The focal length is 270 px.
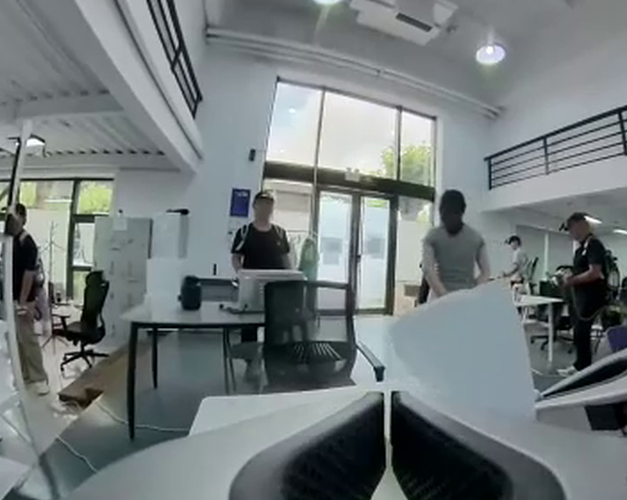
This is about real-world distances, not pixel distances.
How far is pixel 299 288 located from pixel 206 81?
522.1 centimetres

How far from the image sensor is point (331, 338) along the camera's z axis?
5.145 ft

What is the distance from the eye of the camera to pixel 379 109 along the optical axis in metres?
5.828

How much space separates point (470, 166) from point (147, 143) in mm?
6726

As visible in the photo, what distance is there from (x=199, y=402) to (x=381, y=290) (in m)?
4.386

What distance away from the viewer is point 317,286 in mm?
1661

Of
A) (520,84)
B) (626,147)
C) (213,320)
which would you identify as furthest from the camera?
(520,84)

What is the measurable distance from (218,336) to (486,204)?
6486 millimetres

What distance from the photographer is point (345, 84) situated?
543.1 centimetres

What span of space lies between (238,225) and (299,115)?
2624 mm

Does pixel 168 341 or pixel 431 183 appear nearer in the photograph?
pixel 168 341

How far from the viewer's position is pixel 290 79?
5302 mm

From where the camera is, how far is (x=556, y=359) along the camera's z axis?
2494mm

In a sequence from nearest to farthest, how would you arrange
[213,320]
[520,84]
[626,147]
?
[213,320] → [626,147] → [520,84]

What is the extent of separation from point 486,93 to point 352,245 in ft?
17.891

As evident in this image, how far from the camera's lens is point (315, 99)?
5.561 metres

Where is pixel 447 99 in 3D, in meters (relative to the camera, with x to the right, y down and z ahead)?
(3.071, -3.796, 5.588)

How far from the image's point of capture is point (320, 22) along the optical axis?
4.634m

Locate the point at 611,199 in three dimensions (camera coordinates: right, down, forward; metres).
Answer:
(5.808, -1.154, 3.278)

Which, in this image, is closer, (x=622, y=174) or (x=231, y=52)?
(x=622, y=174)

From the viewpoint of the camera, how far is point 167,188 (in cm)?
476.5

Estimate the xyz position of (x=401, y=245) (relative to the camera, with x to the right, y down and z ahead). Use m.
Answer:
(1.927, -0.110, 5.786)

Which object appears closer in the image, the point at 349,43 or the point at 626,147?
the point at 626,147
